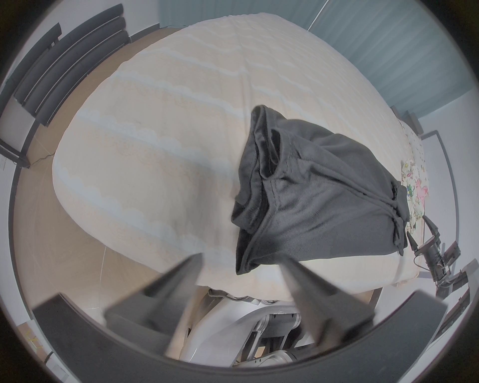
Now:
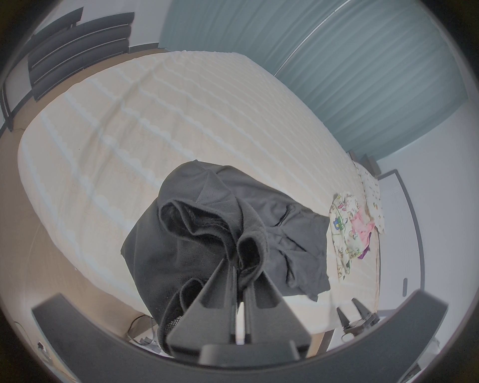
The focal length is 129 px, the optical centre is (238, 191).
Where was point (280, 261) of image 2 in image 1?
[392, 226]
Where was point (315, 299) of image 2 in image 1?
[402, 254]
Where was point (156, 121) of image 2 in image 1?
[305, 105]
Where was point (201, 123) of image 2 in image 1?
[332, 106]
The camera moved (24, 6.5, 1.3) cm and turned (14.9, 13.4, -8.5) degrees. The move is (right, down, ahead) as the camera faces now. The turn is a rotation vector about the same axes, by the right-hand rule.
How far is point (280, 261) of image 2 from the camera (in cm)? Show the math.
Same point in image 1: (392, 226)
Lens distortion: too large to triangulate
Estimated depth ≈ 23.0 cm
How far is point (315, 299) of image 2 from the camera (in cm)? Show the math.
Same point in image 1: (402, 254)
Lens distortion: too large to triangulate
Estimated depth ≈ 23.0 cm
